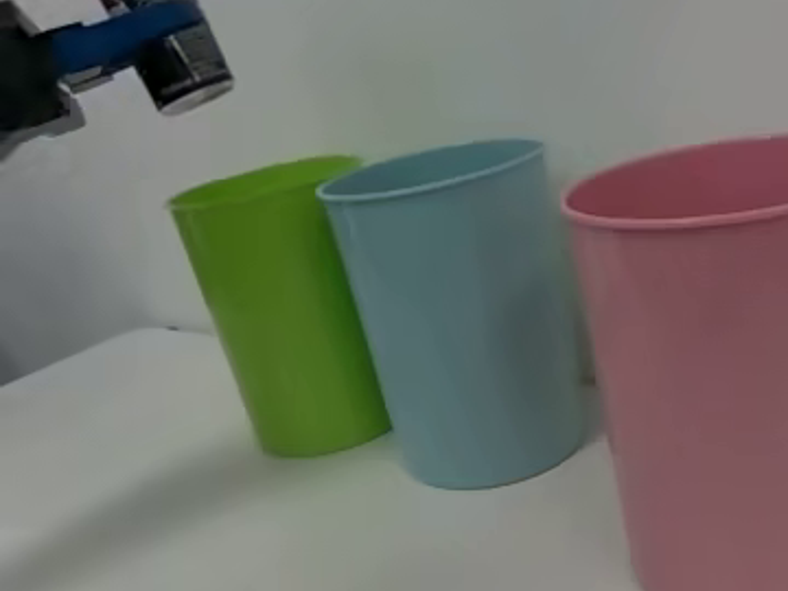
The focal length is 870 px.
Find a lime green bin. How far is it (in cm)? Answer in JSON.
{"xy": [272, 274], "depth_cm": 62.7}
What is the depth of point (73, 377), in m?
1.016
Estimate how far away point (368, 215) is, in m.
0.518
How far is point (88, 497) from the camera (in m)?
0.721
